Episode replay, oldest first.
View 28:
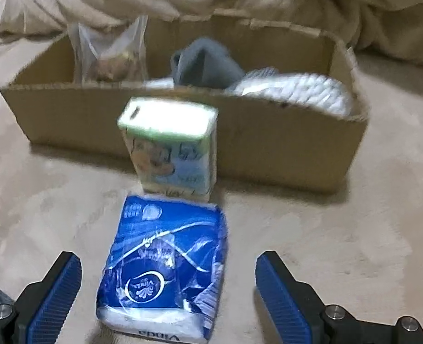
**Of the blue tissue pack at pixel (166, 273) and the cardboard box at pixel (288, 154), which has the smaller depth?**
blue tissue pack

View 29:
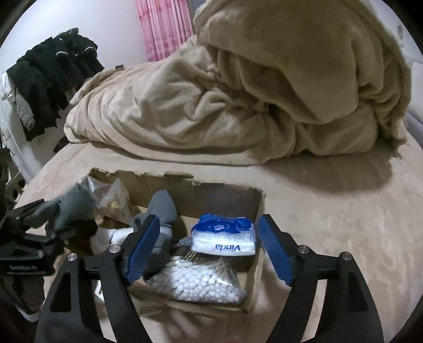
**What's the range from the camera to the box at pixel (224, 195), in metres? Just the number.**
0.176

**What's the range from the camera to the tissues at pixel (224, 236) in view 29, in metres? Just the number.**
0.129

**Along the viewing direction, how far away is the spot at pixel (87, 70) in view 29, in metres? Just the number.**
1.056

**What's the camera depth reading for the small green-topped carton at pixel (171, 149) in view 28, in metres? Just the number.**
0.139

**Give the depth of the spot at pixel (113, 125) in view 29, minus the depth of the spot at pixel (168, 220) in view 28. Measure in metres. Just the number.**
0.212

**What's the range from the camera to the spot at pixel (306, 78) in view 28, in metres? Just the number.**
0.153

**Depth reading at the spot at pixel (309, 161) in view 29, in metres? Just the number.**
0.273

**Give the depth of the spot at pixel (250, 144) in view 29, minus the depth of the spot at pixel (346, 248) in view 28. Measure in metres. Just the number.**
0.134

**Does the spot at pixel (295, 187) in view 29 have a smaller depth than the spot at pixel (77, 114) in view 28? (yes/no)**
No

